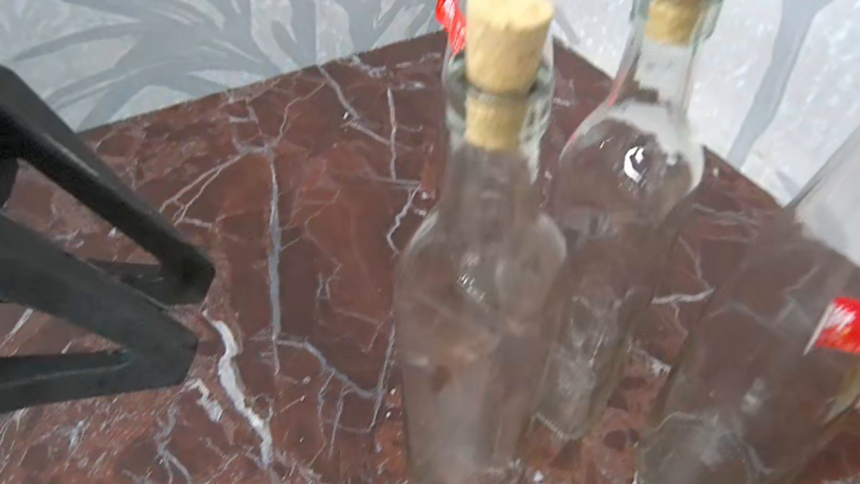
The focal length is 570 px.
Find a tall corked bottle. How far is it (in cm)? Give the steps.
Location: (630, 169)
Opposite edges: (566, 147), (686, 197)
Size in the image = sqrt((686 - 566)^2 + (197 - 147)^2) = 130 px
Actual size: about 5.5 cm
Distance from the camera = focal length * actual size / size in the image = 570 * 5.5 / 130 = 24.1 cm
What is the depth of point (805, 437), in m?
0.253
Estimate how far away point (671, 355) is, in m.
0.411
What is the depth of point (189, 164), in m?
0.511
